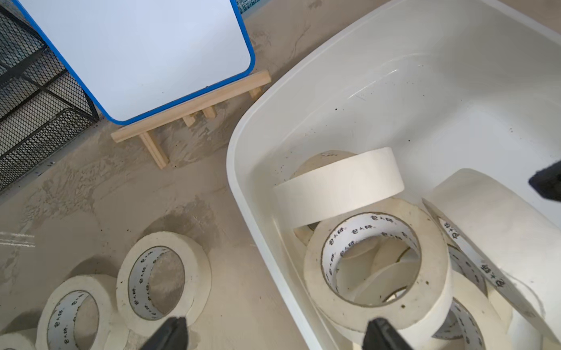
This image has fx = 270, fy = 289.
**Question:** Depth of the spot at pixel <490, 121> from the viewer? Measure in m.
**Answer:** 0.317

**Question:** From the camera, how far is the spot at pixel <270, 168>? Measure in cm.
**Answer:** 33.1

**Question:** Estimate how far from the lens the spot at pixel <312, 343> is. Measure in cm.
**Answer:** 21.0

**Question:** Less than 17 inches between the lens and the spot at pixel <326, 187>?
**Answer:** Yep.

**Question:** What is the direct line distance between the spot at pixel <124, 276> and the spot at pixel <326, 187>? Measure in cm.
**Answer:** 28.8

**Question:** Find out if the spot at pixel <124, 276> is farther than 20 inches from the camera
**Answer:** Nope.

